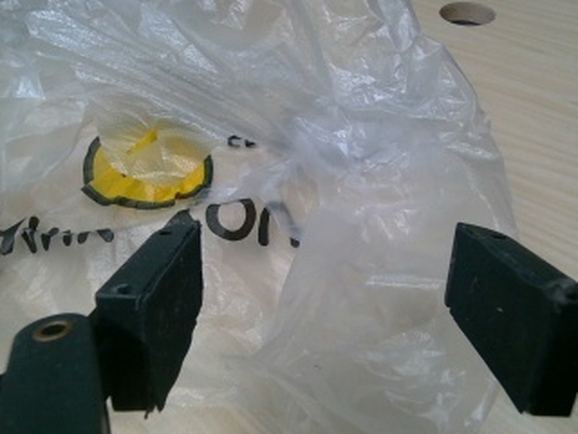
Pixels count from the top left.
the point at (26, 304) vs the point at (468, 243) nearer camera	the point at (468, 243)
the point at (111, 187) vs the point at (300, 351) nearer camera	the point at (300, 351)
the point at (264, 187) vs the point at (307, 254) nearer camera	the point at (307, 254)
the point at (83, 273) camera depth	20.6cm
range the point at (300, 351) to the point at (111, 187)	15.1cm
